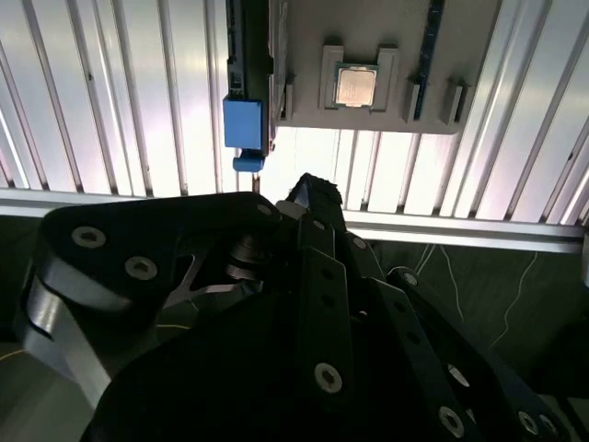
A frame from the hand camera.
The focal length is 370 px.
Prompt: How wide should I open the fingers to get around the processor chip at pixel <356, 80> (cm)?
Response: About 3.2 centimetres

